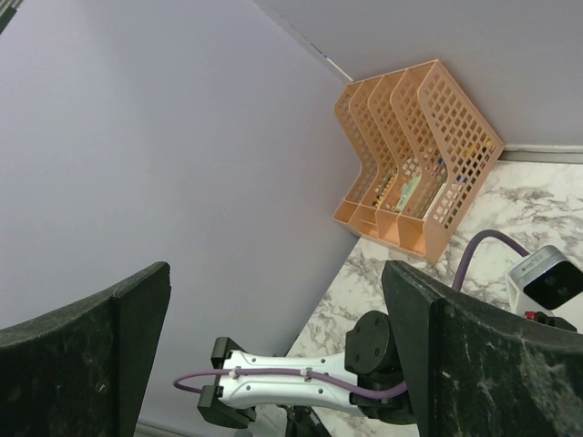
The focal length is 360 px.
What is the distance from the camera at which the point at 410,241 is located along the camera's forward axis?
2.729ft

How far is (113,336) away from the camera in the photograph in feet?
0.322

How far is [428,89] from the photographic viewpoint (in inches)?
27.04

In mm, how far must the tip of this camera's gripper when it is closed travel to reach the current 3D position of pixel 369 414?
306

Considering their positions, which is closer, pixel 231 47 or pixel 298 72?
pixel 231 47

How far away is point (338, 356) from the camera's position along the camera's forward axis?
0.414 metres

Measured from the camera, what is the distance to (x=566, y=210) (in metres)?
0.624

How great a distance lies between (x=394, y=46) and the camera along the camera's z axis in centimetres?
73.9

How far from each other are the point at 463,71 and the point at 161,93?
630 mm

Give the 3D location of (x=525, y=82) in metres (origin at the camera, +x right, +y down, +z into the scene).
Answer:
(0.405, -0.241, 0.618)

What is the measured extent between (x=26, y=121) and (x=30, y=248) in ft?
0.855

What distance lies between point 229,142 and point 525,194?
25.71 inches

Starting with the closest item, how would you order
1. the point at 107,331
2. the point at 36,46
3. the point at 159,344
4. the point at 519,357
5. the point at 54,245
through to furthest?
the point at 519,357
the point at 107,331
the point at 36,46
the point at 54,245
the point at 159,344

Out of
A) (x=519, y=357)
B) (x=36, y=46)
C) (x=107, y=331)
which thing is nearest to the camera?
(x=519, y=357)

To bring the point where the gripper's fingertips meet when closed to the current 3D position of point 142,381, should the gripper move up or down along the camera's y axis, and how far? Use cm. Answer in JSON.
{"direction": "down", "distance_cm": 3.5}

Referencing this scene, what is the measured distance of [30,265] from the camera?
75.5cm

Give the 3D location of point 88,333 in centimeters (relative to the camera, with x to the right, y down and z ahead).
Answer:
(-5.0, 2.8, 8.6)

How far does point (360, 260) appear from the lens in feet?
3.200

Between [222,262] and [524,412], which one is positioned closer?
[524,412]

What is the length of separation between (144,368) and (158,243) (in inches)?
30.79

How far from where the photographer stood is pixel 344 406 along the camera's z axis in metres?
0.382

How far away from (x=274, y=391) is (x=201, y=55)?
0.722 m

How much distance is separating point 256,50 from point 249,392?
75.3cm

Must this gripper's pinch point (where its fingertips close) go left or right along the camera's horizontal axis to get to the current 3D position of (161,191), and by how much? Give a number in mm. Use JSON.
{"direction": "left", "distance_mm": 299}

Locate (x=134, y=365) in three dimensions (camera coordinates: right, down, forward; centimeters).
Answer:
(-5.0, 4.5, 11.1)

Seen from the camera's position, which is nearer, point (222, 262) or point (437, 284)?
point (437, 284)

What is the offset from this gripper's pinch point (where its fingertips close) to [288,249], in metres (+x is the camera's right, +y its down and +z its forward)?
(-0.007, 0.064, 0.846)
